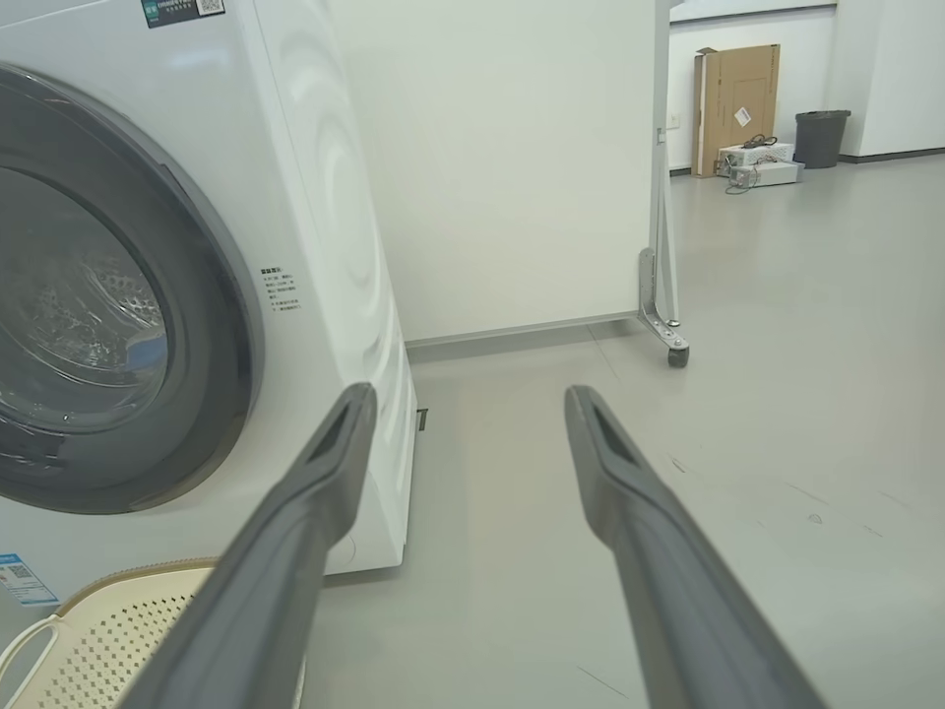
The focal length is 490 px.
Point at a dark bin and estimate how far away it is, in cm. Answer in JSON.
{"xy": [821, 124], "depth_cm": 240.3}
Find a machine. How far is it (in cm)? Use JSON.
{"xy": [108, 301], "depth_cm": 54.4}
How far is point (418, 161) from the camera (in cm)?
99.1
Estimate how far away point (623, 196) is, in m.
1.039
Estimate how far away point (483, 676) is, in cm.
55.6
